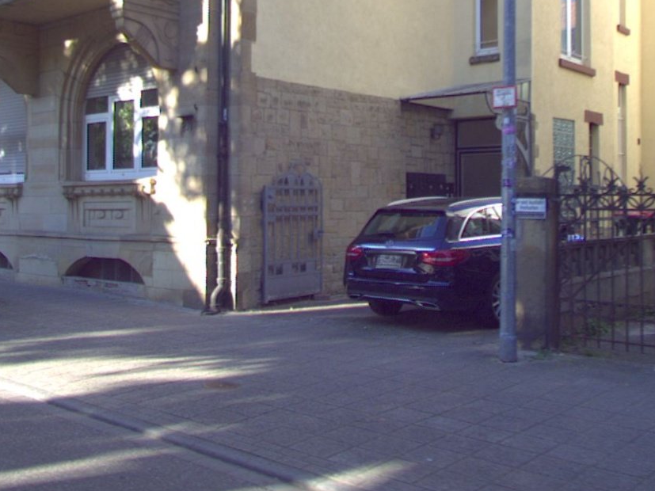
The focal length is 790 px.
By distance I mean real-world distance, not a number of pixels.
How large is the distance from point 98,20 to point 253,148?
11.4ft

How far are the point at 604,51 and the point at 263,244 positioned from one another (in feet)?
30.2

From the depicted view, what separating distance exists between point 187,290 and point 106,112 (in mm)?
4588

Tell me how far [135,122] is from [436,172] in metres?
5.50

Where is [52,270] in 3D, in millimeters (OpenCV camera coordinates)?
(-4328, 378, 12401)

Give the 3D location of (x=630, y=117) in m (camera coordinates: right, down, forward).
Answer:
(7.07, -2.90, 18.44)

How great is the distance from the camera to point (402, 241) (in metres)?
8.89

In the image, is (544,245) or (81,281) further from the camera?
(81,281)

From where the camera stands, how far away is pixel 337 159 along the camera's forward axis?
11.7 meters

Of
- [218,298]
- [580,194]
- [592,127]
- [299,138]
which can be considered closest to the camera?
[580,194]

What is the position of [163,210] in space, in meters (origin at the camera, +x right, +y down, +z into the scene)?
(-2.24, -0.47, 10.73)

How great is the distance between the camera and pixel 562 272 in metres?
7.69

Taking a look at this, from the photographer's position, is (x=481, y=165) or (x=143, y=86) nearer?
(x=143, y=86)

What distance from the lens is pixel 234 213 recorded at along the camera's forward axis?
33.7ft

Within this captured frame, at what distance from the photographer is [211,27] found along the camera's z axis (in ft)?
33.2

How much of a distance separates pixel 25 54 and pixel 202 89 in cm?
417

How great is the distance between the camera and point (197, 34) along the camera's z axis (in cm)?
1020

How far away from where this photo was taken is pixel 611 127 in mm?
16128

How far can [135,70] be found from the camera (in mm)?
11479

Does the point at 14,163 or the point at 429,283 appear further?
the point at 14,163

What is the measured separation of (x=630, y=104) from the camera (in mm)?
18469

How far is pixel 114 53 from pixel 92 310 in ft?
12.7

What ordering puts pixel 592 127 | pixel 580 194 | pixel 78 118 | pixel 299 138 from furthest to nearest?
pixel 592 127
pixel 78 118
pixel 299 138
pixel 580 194
